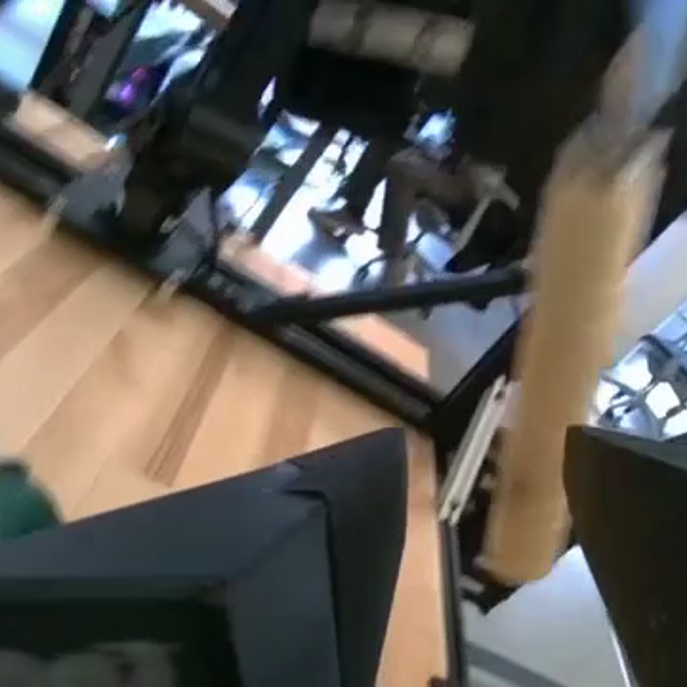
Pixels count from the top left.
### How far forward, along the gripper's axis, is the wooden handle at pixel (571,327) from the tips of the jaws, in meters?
0.007

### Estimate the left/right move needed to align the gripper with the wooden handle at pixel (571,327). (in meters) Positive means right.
0.014

